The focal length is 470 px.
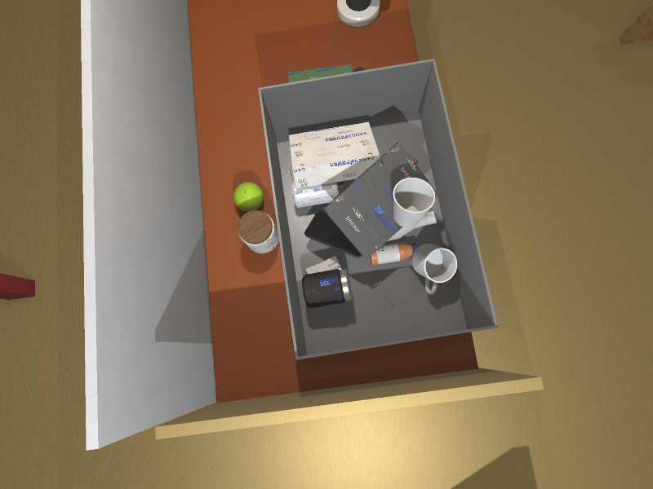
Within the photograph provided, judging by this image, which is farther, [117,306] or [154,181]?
[154,181]

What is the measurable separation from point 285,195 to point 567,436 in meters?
1.573

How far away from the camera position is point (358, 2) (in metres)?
1.255

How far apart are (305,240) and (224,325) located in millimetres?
292

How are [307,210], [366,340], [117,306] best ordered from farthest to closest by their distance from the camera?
[307,210], [366,340], [117,306]

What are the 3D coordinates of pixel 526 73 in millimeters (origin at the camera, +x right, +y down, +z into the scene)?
(970, -828, 2251)

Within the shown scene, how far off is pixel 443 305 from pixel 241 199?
1.840 ft

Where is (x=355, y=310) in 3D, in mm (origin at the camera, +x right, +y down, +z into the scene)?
(71, 163, 1140)

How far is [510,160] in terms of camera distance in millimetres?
2160

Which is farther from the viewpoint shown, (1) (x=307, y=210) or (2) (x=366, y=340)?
(1) (x=307, y=210)

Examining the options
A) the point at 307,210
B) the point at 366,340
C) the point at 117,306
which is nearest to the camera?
the point at 117,306

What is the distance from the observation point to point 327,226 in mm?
1126

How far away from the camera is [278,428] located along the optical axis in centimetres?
194.8

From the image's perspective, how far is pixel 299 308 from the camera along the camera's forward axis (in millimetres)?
1131

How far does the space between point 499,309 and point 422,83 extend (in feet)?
4.035

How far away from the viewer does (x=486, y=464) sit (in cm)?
188.2

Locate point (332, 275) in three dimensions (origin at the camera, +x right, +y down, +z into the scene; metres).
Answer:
(0.014, 0.072, 1.060)

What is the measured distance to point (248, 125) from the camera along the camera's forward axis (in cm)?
126.4

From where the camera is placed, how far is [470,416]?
1925 mm

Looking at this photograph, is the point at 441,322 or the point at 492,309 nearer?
the point at 492,309

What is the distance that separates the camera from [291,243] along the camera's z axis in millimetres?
1184

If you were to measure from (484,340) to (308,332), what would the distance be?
44.67 inches

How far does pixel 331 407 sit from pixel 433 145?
692 millimetres
